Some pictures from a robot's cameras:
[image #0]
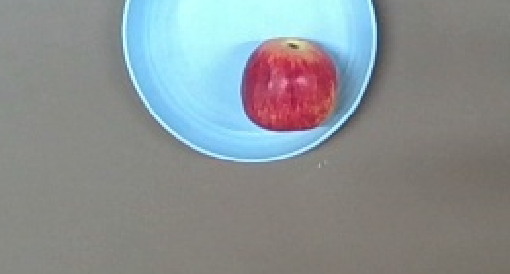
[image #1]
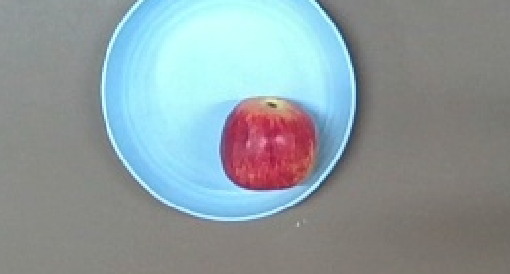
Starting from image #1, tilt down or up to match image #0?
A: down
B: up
A
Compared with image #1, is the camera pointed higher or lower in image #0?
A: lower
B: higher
A
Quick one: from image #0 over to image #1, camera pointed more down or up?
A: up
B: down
A
